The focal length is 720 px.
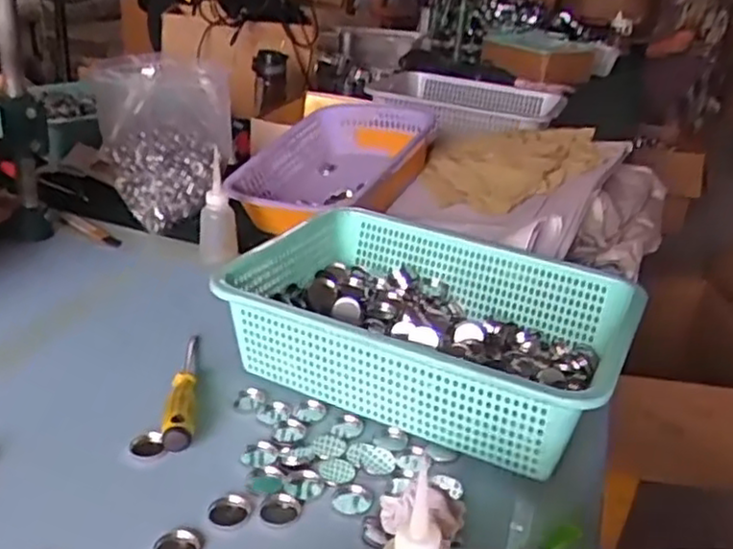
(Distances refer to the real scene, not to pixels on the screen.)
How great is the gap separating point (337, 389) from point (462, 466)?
14.5 centimetres

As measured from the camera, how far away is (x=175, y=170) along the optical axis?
115.6cm

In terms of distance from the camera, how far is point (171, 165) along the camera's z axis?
1.153m

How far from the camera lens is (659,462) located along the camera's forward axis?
1255 mm

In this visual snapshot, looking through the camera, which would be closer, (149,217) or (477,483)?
(477,483)

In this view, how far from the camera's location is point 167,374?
103.1 cm

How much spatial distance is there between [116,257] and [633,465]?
0.930 metres

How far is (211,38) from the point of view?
1874mm

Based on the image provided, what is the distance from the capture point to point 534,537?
698 mm

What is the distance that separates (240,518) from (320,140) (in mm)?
867

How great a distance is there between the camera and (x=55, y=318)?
104.6cm

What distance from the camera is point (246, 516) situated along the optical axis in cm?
60.3

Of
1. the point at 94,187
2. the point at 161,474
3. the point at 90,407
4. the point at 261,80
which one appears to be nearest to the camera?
the point at 161,474

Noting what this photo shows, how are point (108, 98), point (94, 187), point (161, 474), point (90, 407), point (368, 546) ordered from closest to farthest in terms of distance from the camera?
1. point (368, 546)
2. point (161, 474)
3. point (90, 407)
4. point (108, 98)
5. point (94, 187)

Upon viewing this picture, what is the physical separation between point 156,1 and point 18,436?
6.974 feet

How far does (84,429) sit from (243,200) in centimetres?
40.9

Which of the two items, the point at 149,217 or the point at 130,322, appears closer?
the point at 130,322

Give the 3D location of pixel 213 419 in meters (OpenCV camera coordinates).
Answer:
(-0.148, 0.141, 0.693)

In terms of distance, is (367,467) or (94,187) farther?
(94,187)

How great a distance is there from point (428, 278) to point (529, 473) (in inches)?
12.71

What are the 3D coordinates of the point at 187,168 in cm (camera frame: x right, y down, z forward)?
(-29.0, -17.2, 116.3)

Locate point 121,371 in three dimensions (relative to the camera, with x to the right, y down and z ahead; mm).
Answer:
(-358, 142, 1046)

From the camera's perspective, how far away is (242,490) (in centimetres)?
62.7
